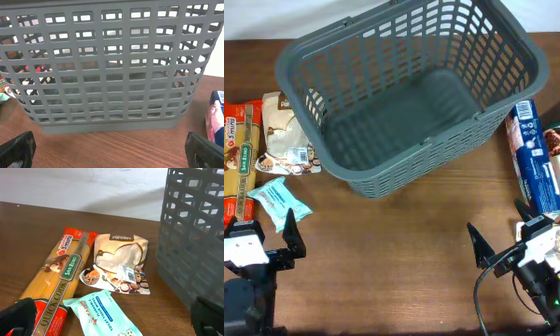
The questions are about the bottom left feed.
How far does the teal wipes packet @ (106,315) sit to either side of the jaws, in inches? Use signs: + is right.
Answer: -0.6
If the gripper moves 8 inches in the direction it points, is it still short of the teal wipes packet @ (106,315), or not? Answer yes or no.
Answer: No
